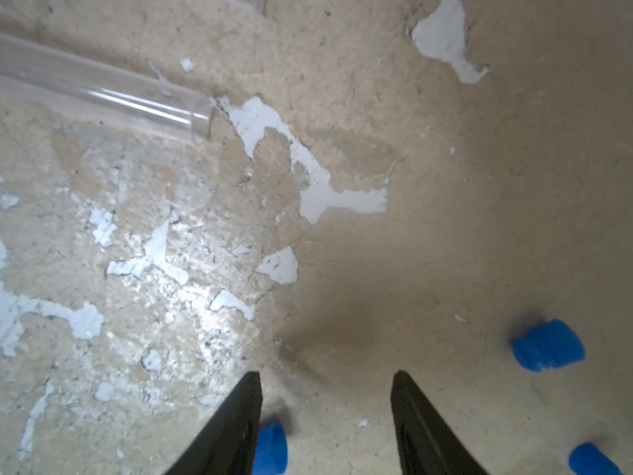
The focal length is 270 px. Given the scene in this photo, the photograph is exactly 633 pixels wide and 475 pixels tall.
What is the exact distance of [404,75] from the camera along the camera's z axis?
9.4cm

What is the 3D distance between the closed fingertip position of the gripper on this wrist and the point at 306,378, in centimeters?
1.8

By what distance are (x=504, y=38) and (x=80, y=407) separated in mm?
206

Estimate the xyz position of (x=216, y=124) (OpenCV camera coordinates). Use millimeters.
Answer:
(-34, -36, 93)

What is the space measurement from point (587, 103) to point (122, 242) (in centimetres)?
18.2

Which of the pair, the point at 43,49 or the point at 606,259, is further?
the point at 606,259

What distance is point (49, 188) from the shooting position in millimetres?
92

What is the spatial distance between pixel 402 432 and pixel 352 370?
0.031 m

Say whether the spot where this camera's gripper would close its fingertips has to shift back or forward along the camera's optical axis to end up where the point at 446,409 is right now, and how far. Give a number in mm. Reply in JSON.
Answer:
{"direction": "forward", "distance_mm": 23}

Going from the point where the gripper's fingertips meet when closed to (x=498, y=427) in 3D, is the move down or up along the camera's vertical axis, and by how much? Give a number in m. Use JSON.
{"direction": "down", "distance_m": 0.033}

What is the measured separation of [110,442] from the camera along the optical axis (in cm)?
11.0

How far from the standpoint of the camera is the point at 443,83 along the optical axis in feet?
0.312

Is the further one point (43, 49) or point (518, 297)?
point (518, 297)

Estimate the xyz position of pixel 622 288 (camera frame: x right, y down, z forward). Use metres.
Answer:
(0.137, 0.021, 0.114)

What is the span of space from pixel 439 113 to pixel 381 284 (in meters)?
0.064

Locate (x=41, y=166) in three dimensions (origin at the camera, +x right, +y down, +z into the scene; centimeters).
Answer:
(-9.1, -2.2, 9.1)

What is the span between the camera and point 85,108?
89mm

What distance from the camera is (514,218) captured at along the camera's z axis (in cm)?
10.6

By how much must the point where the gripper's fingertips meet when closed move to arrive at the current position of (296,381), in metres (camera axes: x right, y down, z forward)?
(-0.012, 0.005, 0.016)

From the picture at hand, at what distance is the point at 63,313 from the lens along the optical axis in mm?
100

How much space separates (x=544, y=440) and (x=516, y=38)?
0.167m

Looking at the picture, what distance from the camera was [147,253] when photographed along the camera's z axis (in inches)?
3.87

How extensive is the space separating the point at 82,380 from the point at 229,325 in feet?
0.193

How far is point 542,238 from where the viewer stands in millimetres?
108
